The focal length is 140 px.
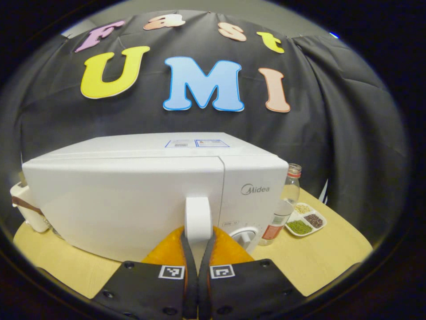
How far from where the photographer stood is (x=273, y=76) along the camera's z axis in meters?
0.612

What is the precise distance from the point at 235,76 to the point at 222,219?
0.700 m

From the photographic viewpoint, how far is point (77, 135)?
41.4 centimetres

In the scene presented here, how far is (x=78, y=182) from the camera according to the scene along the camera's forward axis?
0.323ft

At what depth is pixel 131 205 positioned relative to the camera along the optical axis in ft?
0.390

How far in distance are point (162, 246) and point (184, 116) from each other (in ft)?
1.915

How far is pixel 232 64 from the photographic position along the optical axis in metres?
0.555

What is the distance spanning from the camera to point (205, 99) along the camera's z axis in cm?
58.5

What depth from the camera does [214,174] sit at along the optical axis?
126 millimetres

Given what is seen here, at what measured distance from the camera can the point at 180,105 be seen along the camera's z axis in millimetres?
566

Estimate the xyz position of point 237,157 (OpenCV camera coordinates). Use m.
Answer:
(0.026, -0.003, 0.146)

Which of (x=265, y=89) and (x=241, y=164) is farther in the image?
(x=265, y=89)

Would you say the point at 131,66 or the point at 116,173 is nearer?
the point at 116,173

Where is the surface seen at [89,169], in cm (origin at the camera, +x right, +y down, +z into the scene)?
(-12.0, 0.9, 10.0)

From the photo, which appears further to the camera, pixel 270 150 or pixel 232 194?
pixel 270 150

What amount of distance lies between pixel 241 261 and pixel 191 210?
2.52 inches

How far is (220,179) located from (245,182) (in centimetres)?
2.7
